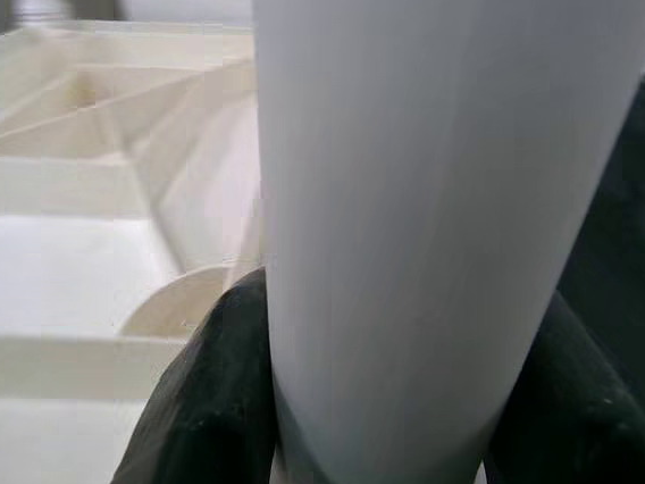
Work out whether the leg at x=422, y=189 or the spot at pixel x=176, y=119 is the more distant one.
It would be the spot at pixel x=176, y=119.
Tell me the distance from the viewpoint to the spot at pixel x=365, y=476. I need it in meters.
It's about 0.060 m away.
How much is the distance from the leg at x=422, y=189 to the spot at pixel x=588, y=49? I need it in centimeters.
Looks like 2.0 cm.
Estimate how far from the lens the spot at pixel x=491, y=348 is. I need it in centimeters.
Close to 5.3 cm.
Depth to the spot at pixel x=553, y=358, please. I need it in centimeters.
Roughly 5.9 cm from the viewpoint.
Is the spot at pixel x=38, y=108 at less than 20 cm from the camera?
nope
